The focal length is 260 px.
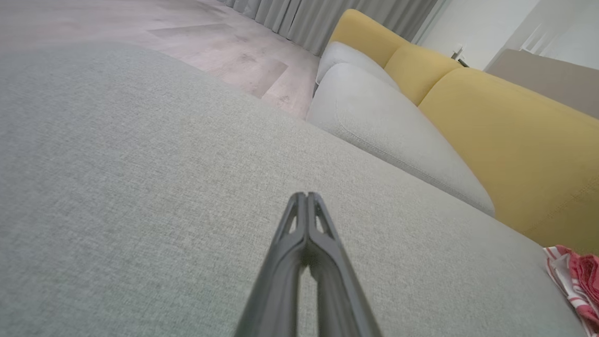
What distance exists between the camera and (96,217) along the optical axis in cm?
14.6

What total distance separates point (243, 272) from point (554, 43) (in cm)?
223.5

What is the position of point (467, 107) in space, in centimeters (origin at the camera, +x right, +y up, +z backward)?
(76.6, 27.8, -114.7)

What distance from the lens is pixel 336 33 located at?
2.664 metres

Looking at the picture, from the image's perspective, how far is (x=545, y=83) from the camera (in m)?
1.160

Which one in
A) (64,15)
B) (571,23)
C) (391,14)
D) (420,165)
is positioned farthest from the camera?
(391,14)

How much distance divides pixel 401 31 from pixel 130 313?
12.694ft

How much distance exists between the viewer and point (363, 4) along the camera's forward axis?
314.6 cm

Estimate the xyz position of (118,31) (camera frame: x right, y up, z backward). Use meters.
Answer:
(-0.882, 0.671, -1.250)

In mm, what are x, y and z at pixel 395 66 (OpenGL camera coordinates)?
(866, 926, -2314)

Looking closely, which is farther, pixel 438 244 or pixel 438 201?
pixel 438 201

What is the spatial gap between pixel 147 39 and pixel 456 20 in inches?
100.74

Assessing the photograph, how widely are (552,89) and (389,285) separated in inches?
58.79

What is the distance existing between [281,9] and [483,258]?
3.665 meters

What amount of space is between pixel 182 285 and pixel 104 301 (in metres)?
0.035

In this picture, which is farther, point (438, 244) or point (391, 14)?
point (391, 14)

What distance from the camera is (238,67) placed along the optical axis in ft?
5.378

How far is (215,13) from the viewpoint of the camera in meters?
2.571

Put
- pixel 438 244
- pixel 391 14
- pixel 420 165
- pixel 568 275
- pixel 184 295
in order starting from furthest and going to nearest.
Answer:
pixel 391 14, pixel 420 165, pixel 568 275, pixel 438 244, pixel 184 295

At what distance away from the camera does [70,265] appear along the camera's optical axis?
0.123m

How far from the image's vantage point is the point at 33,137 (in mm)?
169

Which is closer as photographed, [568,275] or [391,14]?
[568,275]

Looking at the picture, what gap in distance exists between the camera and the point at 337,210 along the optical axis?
0.245 meters
